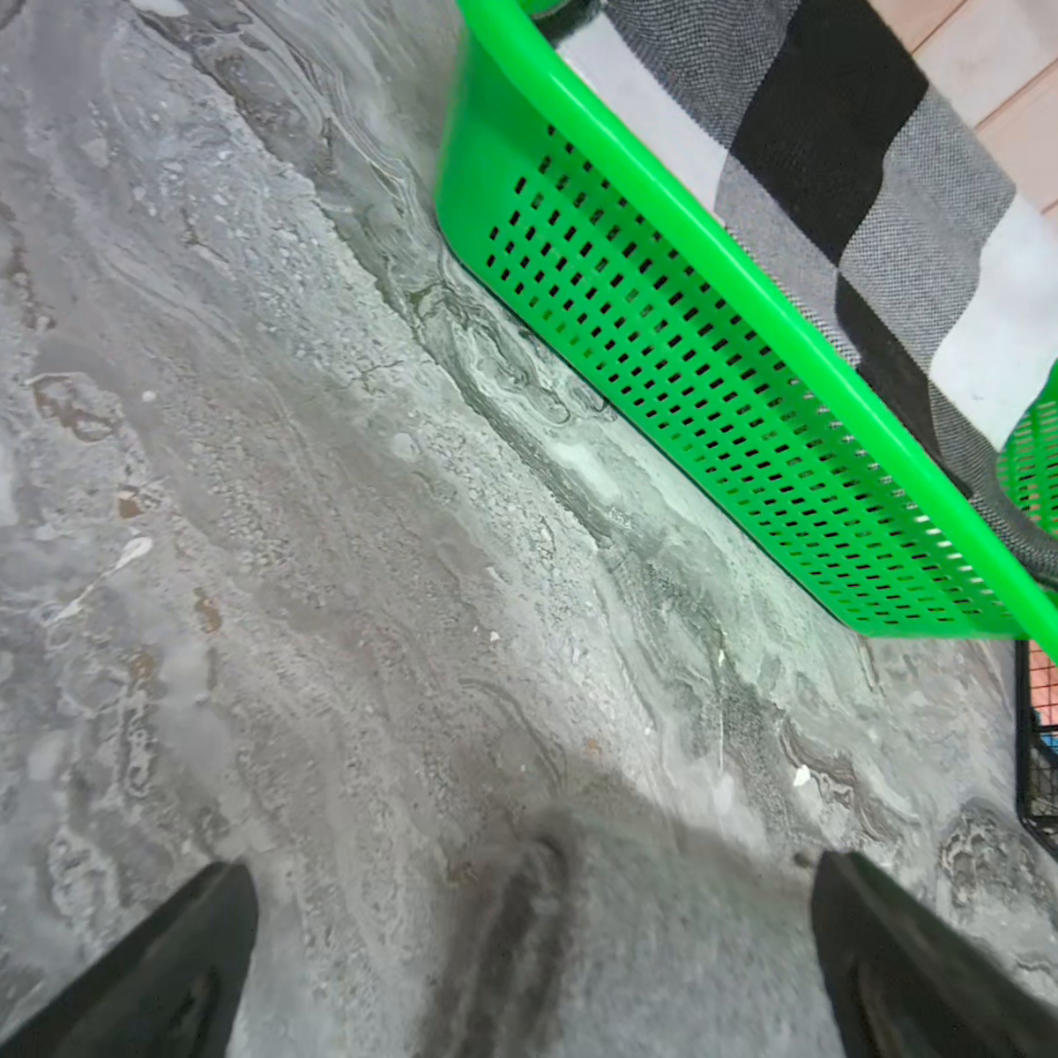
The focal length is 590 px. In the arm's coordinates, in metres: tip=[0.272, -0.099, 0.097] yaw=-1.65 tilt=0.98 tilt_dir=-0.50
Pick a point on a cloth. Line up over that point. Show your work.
Cloth: at (780, 100)
Where the gripper would land: (372, 845)
Offset right in the picture ≈ 0.137 m
Offset up in the picture ≈ 0.292 m
Picture right, in the arm's axes = (cos(yaw), sin(yaw)) = (cos(-1.65), sin(-1.65)) = (-0.079, -0.997)
Picture up, in the arm's axes = (-sin(yaw), cos(yaw)) = (0.997, -0.079)
Move = offset right · picture right + offset up · picture up = 0.137 · (-0.079, -0.997) + 0.292 · (0.997, -0.079) = (0.280, -0.160) m
Target = tip + move = (0.272, -0.099) + (0.280, -0.160) = (0.552, -0.259) m
Length of the move = √(0.280² + (-0.160)²) = 0.322 m
Lined up already (within 0.02 m)? 0.322 ≥ 0.02, so no
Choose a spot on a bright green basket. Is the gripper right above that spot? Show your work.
Bright green basket: at (575, 226)
Where the gripper would land: (372, 845)
Offset right in the picture ≈ 0.032 m
Offset up in the picture ≈ 0.177 m
Picture right, in the arm's axes = (cos(yaw), sin(yaw)) = (cos(-1.65), sin(-1.65)) = (-0.079, -0.997)
Picture up, in the arm's axes = (-sin(yaw), cos(yaw)) = (0.997, -0.079)
Move = offset right · picture right + offset up · picture up = 0.032 · (-0.079, -0.997) + 0.177 · (0.997, -0.079) = (0.174, -0.046) m
Target = tip + move = (0.272, -0.099) + (0.174, -0.046) = (0.446, -0.145) m
Length of the move = √(0.174² + (-0.046)²) = 0.180 m
Lined up (within 0.02 m)? 0.180 ≥ 0.02, so no
